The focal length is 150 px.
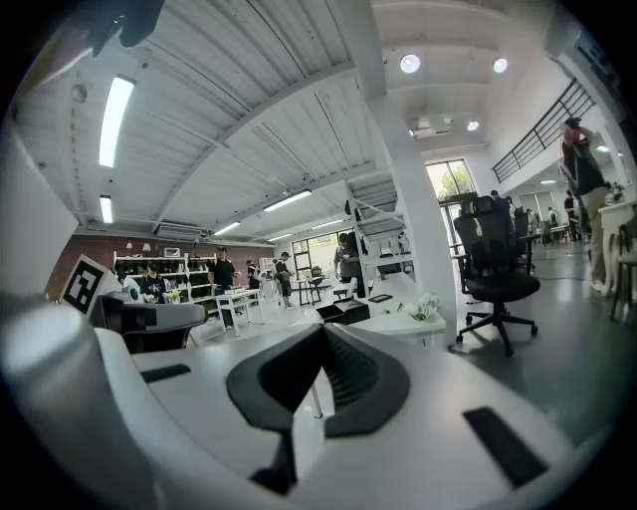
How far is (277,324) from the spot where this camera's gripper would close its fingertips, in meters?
3.376

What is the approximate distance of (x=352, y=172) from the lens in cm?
277.5

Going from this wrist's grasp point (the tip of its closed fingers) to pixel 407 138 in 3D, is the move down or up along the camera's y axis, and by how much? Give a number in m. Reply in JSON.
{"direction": "up", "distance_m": 0.972}

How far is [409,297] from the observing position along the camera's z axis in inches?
37.26

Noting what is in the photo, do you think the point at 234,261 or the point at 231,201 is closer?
the point at 231,201

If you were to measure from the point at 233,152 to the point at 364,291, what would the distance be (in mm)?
2570

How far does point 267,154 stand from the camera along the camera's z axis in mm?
2072

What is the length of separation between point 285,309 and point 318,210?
10.681ft

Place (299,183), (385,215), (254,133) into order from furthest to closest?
(299,183) > (254,133) > (385,215)

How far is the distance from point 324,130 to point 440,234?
200.0 centimetres

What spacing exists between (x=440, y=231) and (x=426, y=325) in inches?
27.51

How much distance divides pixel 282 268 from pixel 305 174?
2.575m

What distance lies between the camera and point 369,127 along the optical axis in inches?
70.90

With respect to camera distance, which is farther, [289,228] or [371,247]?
[371,247]

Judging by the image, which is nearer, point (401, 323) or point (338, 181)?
point (401, 323)

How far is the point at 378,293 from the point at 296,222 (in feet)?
12.348

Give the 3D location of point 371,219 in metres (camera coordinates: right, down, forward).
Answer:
(0.484, -0.301, 1.420)

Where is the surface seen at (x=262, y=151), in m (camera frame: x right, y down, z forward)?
(-0.927, -1.511, 1.972)

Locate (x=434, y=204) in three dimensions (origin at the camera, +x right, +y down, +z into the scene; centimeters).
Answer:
(80.3, -32.7, 90.7)

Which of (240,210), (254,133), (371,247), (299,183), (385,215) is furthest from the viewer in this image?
(371,247)

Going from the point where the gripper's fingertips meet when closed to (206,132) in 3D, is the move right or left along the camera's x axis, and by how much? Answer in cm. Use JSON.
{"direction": "left", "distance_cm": 147.1}

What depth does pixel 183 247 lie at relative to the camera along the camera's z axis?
12.171 feet

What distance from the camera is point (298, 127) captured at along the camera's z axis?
1.679m

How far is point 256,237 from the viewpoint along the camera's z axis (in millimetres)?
4977

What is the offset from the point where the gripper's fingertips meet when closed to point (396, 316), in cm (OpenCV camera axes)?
(39.4, 29.2, 59.3)

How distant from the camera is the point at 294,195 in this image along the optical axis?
289.7 cm

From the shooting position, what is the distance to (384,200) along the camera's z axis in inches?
79.87
